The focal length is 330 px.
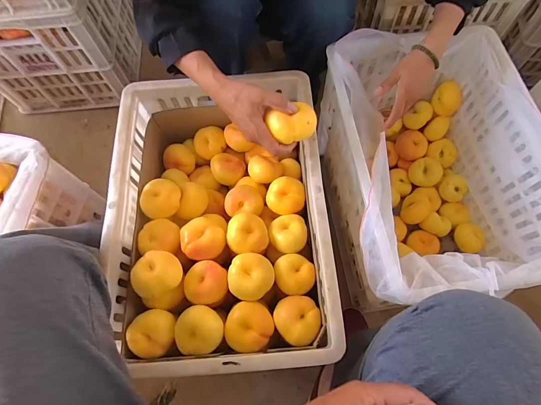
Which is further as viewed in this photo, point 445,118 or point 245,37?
point 445,118

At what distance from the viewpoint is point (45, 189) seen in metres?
0.611

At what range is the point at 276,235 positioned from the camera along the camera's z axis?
1.885 ft

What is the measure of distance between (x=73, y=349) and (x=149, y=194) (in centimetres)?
31.6

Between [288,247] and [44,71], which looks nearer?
[288,247]

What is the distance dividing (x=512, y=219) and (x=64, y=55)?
108.2 cm

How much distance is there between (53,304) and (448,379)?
1.201ft

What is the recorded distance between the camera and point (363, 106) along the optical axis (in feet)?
2.033

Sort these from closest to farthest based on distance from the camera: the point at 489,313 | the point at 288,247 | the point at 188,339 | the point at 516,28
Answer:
1. the point at 489,313
2. the point at 188,339
3. the point at 288,247
4. the point at 516,28

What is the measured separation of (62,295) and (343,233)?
0.565m

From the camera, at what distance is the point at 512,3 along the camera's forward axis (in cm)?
68.7

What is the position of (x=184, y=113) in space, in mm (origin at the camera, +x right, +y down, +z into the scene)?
(-181, -188, 700)

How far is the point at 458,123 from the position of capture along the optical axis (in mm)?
757

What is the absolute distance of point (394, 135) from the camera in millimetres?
810

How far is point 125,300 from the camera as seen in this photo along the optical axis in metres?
0.528

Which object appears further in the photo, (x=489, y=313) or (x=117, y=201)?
(x=117, y=201)

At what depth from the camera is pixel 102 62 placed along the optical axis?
2.772 feet

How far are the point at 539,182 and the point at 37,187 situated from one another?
0.872 m

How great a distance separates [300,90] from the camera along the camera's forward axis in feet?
2.013

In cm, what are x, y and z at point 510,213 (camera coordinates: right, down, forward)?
(48.2, 2.2, 63.2)

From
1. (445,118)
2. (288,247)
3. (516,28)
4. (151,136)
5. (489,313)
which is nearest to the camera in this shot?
(489,313)

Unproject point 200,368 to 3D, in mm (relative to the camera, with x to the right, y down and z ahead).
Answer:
(-91, 218, 431)

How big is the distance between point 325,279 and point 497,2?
72.9 centimetres
